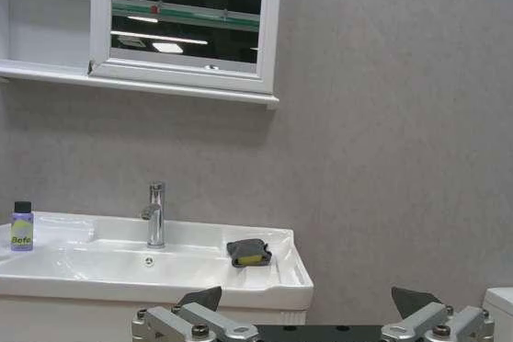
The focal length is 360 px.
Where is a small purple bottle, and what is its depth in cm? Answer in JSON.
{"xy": [23, 227], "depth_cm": 86.9}
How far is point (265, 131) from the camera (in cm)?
109.1
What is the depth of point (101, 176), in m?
1.064
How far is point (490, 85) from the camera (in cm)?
114.4
